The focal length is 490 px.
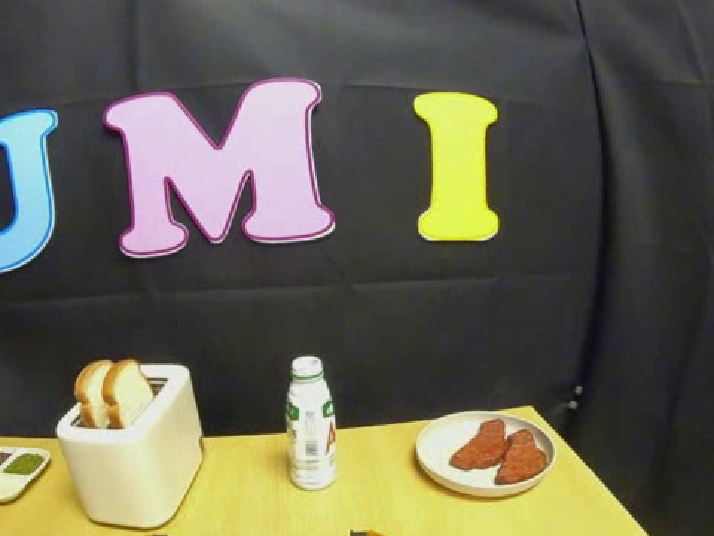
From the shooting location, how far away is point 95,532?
44.2 cm

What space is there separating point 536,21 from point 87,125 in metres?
0.955

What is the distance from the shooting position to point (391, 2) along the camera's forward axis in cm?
80.3

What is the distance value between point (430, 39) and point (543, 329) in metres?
0.694

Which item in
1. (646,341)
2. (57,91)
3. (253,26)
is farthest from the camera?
(646,341)

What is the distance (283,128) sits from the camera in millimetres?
781

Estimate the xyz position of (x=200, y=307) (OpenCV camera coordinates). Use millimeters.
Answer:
(-267, 74, 782)

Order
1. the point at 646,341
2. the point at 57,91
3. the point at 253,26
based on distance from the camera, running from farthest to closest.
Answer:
1. the point at 646,341
2. the point at 253,26
3. the point at 57,91

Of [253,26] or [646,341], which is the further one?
[646,341]

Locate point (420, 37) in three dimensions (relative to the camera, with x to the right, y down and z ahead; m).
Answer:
(0.147, -0.506, 0.823)

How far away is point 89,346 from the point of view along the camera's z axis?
0.735 metres

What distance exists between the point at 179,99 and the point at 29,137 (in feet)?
0.904

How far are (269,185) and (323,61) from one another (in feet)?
0.920

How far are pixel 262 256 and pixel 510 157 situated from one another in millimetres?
530

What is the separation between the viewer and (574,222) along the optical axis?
0.943 m

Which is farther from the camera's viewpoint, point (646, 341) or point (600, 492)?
point (646, 341)

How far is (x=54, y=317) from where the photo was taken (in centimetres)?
71.0

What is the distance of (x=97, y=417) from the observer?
47.1 cm

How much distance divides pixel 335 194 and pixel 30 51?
64.1 centimetres

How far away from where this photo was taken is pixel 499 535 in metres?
0.464

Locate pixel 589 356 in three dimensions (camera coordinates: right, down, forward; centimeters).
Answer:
(53.5, 19.9, 96.8)

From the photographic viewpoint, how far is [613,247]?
92.4 centimetres

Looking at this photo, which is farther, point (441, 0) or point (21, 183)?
point (441, 0)
